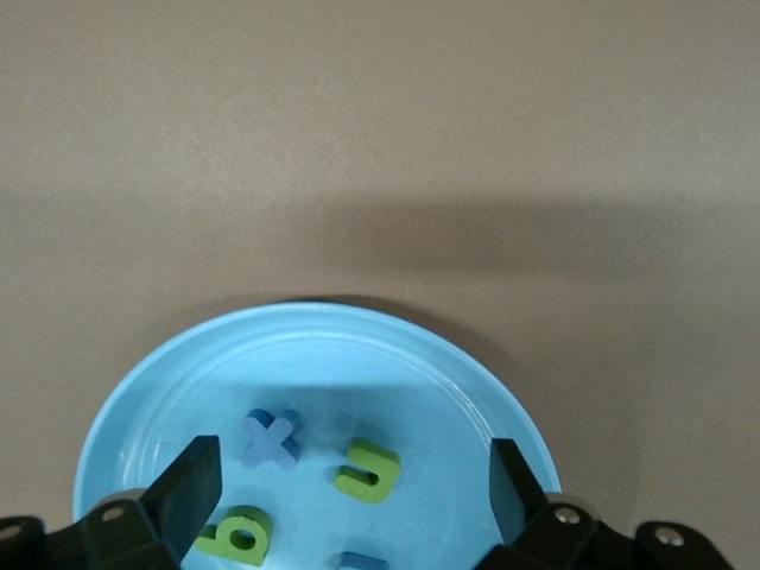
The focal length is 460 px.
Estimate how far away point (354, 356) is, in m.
0.190
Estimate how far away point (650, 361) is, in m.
0.196
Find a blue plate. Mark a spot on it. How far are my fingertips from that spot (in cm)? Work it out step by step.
Where the fingertips would meet: at (354, 464), depth ≈ 16.4 cm
Blue plate: at (360, 373), depth ≈ 19.3 cm
Ahead = object depth − fingertip depth = 19.3 − 16.4 = 2.9 cm
Right of the fingertips ≈ 0.1 cm
Down from the fingertips ≈ -2.7 cm
Total distance = √(ahead² + right² + down²) = √(2.9² + 0.1² + (-2.7)²) = 4.0 cm
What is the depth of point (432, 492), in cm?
20.5
